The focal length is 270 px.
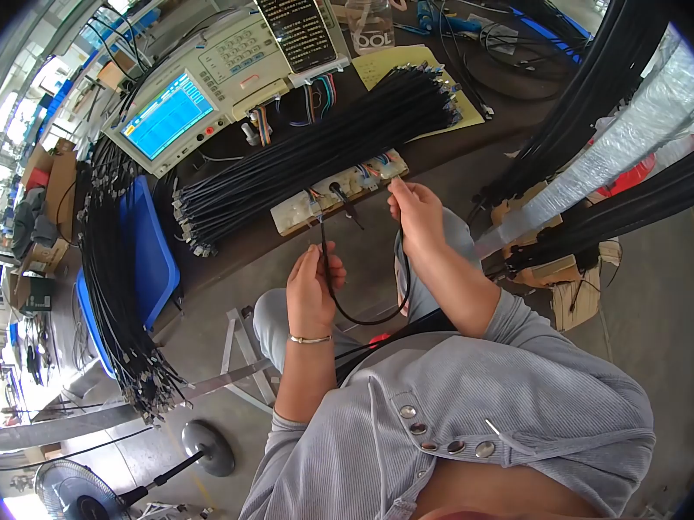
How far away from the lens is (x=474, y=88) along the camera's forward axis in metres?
0.404

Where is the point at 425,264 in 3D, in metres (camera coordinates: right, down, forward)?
(0.108, 0.005, 0.357)

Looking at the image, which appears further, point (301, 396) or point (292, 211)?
point (292, 211)

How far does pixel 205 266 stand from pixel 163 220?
0.174 m

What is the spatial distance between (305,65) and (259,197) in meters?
0.230

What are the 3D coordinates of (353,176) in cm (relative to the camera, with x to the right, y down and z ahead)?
(1.0, -13.2, 40.9)

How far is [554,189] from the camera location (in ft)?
0.882

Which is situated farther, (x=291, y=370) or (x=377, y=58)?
(x=377, y=58)

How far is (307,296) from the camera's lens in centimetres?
35.5

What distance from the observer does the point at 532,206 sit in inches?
13.37

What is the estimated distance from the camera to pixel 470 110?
0.396 m

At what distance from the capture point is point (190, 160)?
495 millimetres

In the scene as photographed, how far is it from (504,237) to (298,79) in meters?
0.477

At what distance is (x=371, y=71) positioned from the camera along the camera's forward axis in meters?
0.455

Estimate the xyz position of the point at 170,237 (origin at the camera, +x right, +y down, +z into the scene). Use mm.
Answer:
(-365, -50, 464)

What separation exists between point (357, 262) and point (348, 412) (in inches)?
34.78

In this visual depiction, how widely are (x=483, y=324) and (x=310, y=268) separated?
256 millimetres

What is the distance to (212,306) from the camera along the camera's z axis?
121.8cm

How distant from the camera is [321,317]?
1.187ft

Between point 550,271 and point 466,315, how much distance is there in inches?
19.75
